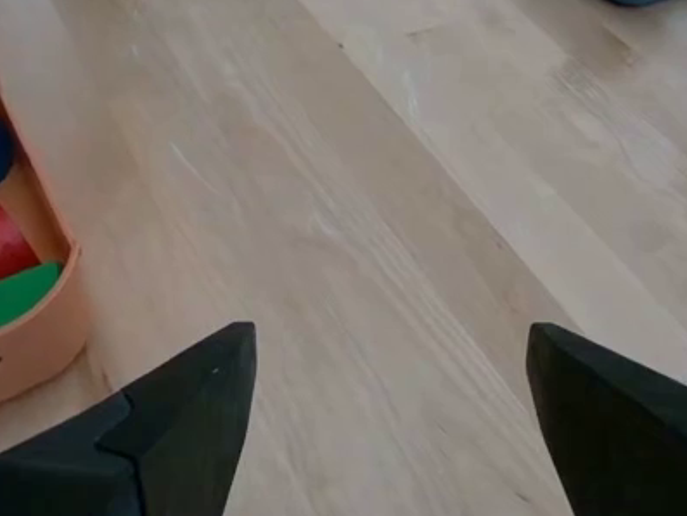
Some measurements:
- What distance separates the surface at 272,141 from the camera?
- 11.5 inches
- please estimate depth for the surface at 184,309
- 9.3 inches
- how much further is the surface at 14,77 than the surface at 317,383 from the cam
- 2.8 inches
- Depth of the surface at 445,322 from the viewer?
- 9.7 inches
- Straight-line distance, the surface at 184,309 to the surface at 14,77?
- 6.8 inches
- What's the distance to the surface at 523,75 from the camera position?
- 13.7 inches
- Estimate, in the real 3D scene, the distance from the surface at 317,383 to the surface at 445,322.
- 2.5 inches
